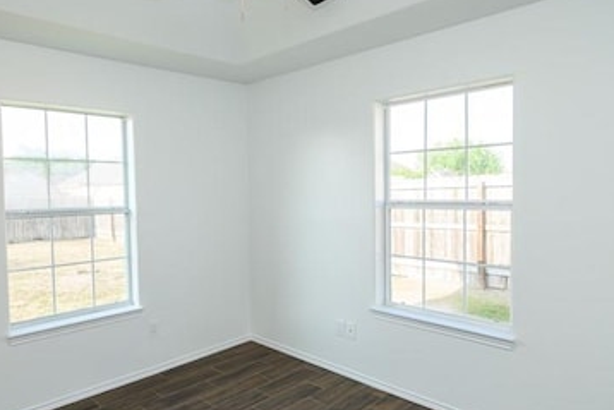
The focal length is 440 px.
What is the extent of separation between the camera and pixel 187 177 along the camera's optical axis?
3.76 metres

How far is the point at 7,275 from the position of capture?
2682mm

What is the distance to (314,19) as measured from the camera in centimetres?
303

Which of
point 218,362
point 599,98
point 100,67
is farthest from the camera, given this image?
point 218,362

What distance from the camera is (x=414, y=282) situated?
3.37 m

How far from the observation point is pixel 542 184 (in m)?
2.69

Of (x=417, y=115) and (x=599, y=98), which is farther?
(x=417, y=115)

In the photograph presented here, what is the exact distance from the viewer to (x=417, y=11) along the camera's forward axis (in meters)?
2.67

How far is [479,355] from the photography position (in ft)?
9.66

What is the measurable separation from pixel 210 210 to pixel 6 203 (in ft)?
5.47

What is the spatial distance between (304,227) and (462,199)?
4.39ft

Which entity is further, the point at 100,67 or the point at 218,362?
the point at 218,362

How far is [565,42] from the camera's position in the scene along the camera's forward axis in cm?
259

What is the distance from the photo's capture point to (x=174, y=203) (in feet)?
12.0

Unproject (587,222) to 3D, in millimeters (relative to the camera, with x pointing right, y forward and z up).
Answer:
(1471, 2569, -92)

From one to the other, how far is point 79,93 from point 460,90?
265cm

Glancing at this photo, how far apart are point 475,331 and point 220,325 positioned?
7.27ft

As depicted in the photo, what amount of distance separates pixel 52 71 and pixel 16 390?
2196mm

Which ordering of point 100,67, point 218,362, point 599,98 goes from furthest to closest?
point 218,362
point 100,67
point 599,98

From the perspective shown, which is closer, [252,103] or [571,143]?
[571,143]

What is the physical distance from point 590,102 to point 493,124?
0.53 m

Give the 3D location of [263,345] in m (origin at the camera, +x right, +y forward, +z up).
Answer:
(-0.45, 4.21, -1.36)

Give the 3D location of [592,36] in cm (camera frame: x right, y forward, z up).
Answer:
(146, 251, 88)
